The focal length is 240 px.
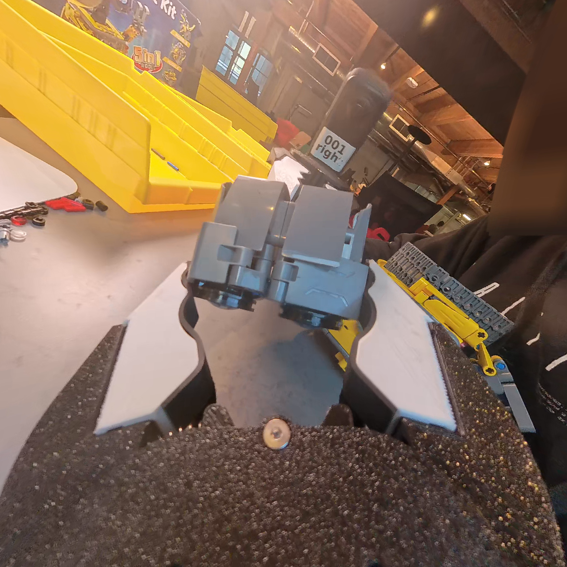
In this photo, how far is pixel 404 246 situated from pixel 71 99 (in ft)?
1.217

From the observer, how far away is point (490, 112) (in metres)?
3.127

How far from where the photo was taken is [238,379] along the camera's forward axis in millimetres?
192

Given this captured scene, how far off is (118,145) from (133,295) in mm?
155

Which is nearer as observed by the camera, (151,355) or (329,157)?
(151,355)

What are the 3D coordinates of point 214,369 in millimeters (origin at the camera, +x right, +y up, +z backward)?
(-54, -68, -187)

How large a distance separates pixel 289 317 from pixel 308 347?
7.03 inches

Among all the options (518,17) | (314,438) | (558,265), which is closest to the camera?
(314,438)

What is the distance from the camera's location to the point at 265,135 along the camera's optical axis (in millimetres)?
888

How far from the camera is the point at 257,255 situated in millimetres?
106

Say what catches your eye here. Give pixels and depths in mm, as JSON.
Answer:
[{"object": "grey brick-built assembly", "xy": [276, 245], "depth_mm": 108}, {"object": "table", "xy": [76, 291], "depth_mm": 169}]

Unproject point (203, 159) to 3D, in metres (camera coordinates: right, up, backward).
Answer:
(-0.139, 0.215, -0.412)

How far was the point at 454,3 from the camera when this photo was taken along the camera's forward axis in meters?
2.654

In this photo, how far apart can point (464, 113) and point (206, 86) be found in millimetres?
5610

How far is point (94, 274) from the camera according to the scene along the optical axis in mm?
188

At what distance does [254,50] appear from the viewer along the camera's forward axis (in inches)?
165.72

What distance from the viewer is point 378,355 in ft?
0.246

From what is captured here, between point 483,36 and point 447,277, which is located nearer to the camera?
point 447,277
